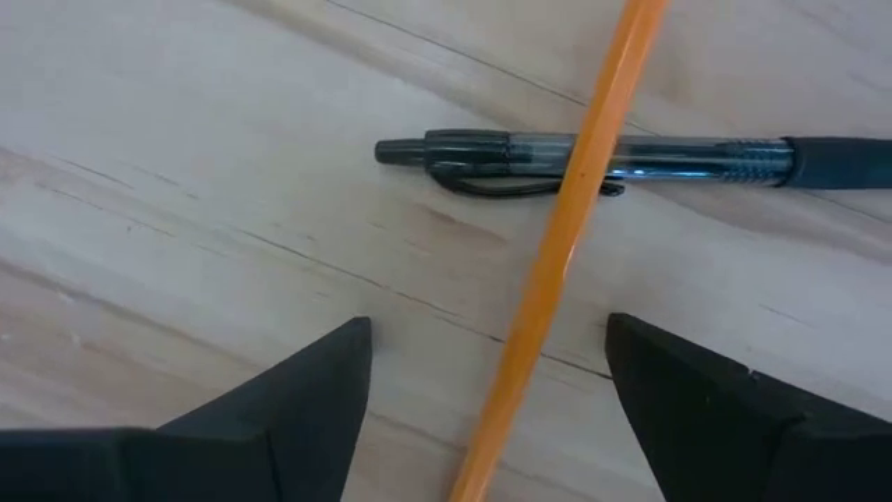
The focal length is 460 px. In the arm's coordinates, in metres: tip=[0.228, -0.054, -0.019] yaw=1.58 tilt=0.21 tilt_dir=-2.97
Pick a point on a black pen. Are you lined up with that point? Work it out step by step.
Black pen: pixel (612, 158)
Where the gripper would land: (491, 330)
Offset right in the picture ≈ 0.026 m
Offset up in the picture ≈ 0.041 m
Picture right, in the arm's axes = (cos(yaw), sin(yaw)) = (cos(1.58), sin(1.58)) = (-0.009, 1.000)
Picture up, in the arm's axes = (-sin(yaw), cos(yaw)) = (-1.000, -0.009)
Move = offset right × picture right + offset up × picture up = 0.026 × (-0.009, 1.000) + 0.041 × (-1.000, -0.009) = (-0.041, 0.026) m
Target = tip + move = (0.228, -0.054) + (-0.041, 0.026) = (0.187, -0.028) m
Length of the move = √((-0.041)² + 0.026²) = 0.049 m
Lined up (within 0.02 m)? 0.049 ≥ 0.02, so no
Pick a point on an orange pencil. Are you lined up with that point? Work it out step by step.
Orange pencil: pixel (559, 265)
Where the gripper would land: (491, 330)
Offset right in the picture ≈ 0.014 m
Offset up in the picture ≈ 0.018 m
Picture right, in the arm's axes = (cos(yaw), sin(yaw)) = (cos(1.58), sin(1.58)) = (-0.009, 1.000)
Picture up, in the arm's axes = (-sin(yaw), cos(yaw)) = (-1.000, -0.009)
Move = offset right × picture right + offset up × picture up = 0.014 × (-0.009, 1.000) + 0.018 × (-1.000, -0.009) = (-0.018, 0.014) m
Target = tip + move = (0.228, -0.054) + (-0.018, 0.014) = (0.210, -0.040) m
Length of the move = √((-0.018)² + 0.014²) = 0.023 m
Lined up (within 0.02 m)? 0.023 ≥ 0.02, so no
